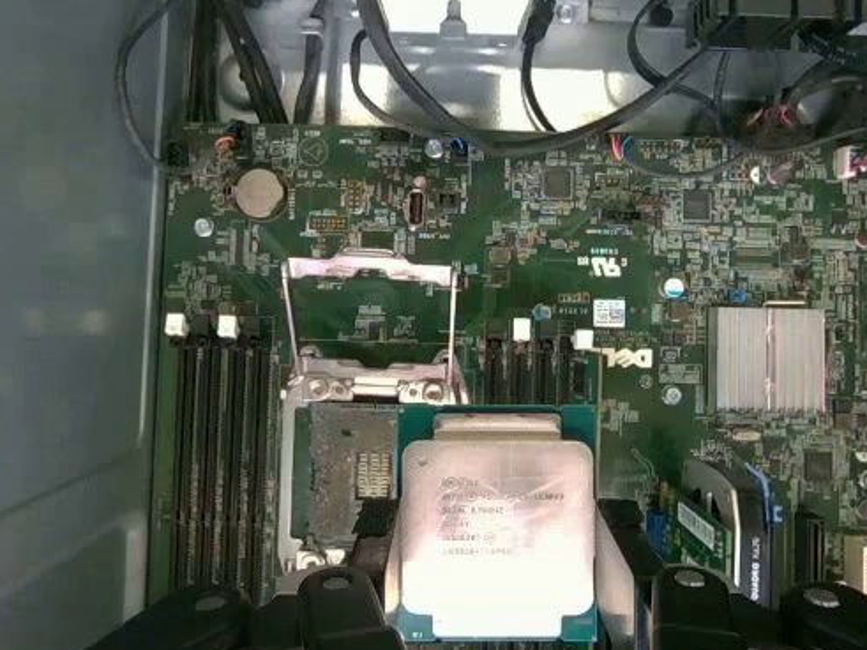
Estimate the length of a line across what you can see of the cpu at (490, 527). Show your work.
Physical size ≈ 4.9 cm
Opposite edges: (490, 414), (490, 640)
Size in pixels = 640 - 414 = 226 px
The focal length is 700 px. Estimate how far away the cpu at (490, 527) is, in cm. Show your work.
Distance from the camera = focal length * physical size / size in pixels = 700 * 4.9 / 226 = 15.2 cm
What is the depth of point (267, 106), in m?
0.303
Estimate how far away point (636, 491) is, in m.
0.284
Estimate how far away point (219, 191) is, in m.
0.291
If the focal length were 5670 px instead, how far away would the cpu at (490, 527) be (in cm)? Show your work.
Distance from the camera = focal length * physical size / size in pixels = 5670 * 4.9 / 226 = 122.9 cm
